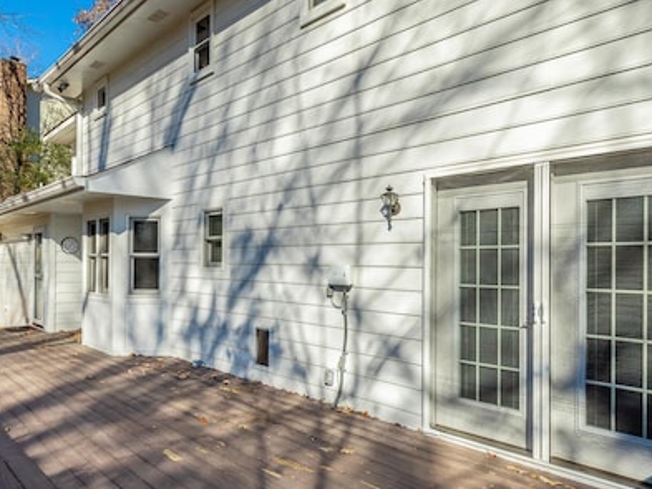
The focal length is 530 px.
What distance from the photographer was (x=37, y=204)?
27.2ft

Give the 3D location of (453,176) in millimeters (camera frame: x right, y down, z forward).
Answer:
(920, -486, 3779)

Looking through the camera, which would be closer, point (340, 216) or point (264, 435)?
point (264, 435)

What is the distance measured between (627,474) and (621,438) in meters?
0.20

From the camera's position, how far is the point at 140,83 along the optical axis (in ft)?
27.3

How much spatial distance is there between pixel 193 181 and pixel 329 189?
2687mm

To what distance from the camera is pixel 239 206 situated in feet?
19.7

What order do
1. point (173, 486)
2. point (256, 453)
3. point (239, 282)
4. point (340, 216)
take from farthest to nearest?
point (239, 282) > point (340, 216) > point (256, 453) > point (173, 486)

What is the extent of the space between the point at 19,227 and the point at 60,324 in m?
2.70

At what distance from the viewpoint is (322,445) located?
3750 millimetres

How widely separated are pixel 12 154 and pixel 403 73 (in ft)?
46.7

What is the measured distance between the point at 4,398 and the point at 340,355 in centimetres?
336

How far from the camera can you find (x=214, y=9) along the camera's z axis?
667 centimetres

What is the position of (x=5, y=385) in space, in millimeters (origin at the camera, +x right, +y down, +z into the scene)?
(-3457, 1528, 5711)

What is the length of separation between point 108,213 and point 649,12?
6.90 metres

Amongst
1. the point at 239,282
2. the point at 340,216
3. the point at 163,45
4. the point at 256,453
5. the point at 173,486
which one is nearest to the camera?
the point at 173,486

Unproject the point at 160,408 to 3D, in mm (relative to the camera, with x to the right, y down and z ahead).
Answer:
(-1495, 1485, 4733)

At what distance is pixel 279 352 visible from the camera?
542 cm

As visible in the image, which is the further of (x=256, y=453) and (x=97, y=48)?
(x=97, y=48)

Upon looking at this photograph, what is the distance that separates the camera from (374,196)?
14.4 ft

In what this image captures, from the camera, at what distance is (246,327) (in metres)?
5.91

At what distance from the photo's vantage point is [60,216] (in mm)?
9486

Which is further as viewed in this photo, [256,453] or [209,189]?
[209,189]
